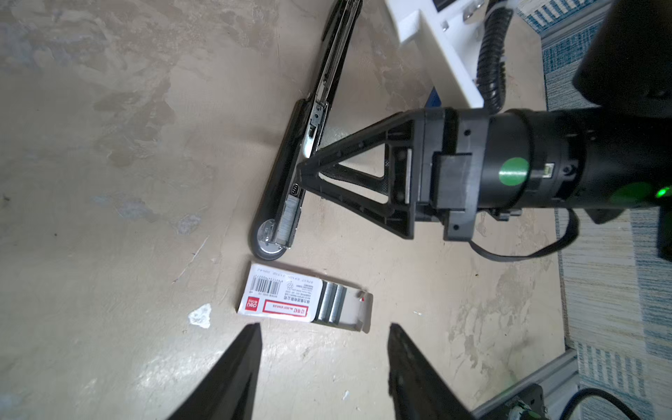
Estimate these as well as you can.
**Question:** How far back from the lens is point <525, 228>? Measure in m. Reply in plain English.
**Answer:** I'd estimate 0.471 m.

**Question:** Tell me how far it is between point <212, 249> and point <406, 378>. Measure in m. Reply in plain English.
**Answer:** About 0.170 m.

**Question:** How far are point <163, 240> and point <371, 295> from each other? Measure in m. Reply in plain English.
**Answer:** It's about 0.205 m.

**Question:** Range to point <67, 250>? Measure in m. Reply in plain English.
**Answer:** It's about 0.155 m away.

